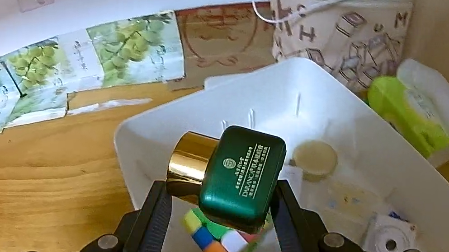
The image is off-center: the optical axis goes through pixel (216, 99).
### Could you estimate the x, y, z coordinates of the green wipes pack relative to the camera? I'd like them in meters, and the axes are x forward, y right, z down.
0.273, 0.231, -0.004

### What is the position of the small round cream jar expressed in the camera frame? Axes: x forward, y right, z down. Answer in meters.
0.307, 0.109, 0.049

